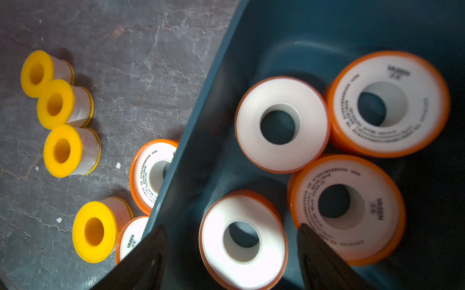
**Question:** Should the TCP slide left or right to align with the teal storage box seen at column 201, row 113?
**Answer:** left

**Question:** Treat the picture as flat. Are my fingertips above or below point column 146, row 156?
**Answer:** below

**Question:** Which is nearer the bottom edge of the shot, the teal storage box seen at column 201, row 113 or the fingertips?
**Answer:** the fingertips

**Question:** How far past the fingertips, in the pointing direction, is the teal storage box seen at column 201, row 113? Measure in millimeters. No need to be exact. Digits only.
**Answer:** 40

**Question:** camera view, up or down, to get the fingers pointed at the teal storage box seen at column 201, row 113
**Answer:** up

